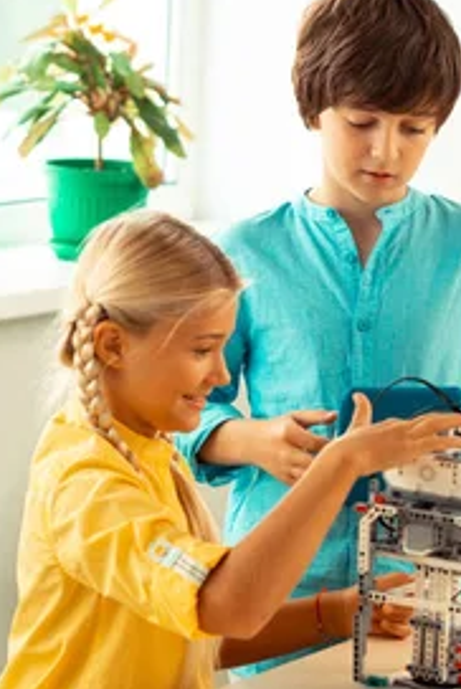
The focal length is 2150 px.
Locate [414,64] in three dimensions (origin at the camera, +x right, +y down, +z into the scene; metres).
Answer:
(0.22, -0.33, 2.55)

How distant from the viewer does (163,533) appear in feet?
7.16

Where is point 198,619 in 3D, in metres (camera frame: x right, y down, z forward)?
(-0.03, 0.27, 2.17)

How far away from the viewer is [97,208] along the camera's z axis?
3.91 metres

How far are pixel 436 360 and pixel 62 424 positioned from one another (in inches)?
22.2

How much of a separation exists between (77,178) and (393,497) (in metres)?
1.72

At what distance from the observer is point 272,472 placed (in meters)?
2.42

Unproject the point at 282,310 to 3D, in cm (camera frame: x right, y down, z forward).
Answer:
(6, -4, 265)

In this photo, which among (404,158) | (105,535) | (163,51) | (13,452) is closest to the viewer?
(105,535)

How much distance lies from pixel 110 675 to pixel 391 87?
0.77 metres

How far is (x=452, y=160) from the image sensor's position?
13.3 ft

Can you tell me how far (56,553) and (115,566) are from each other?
10 cm

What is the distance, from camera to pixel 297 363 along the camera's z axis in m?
2.65

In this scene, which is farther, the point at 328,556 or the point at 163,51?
the point at 163,51

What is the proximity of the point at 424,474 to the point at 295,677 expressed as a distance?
0.97 feet

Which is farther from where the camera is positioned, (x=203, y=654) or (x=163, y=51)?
(x=163, y=51)

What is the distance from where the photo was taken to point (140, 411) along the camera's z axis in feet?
7.62

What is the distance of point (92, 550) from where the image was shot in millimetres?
2197

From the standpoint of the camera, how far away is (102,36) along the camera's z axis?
395 centimetres

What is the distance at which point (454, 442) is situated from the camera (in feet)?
7.37

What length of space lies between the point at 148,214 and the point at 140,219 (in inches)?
0.9

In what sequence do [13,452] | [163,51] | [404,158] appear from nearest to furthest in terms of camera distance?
1. [404,158]
2. [13,452]
3. [163,51]

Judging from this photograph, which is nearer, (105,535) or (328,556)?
(105,535)
